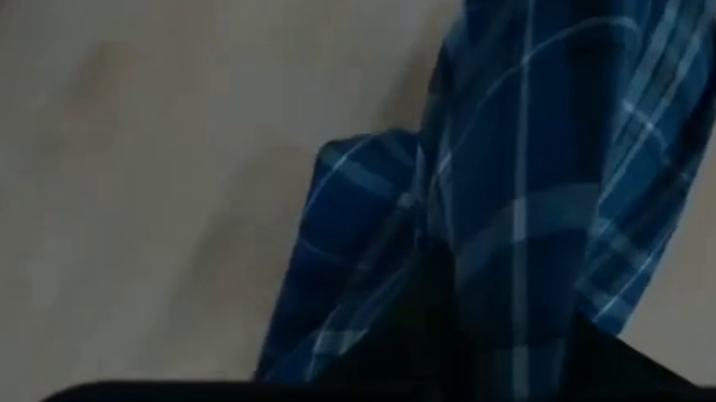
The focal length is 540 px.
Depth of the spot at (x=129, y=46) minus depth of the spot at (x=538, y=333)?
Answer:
8.1 inches more distance.
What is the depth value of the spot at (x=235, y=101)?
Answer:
Estimated at 10.7 inches.
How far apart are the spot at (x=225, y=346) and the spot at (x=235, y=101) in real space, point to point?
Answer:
4.7 inches or so.
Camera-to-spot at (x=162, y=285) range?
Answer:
10.4 inches or so.
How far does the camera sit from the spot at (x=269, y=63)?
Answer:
The depth is 10.8 inches.
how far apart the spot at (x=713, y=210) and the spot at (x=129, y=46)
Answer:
Just about 12.2 inches.
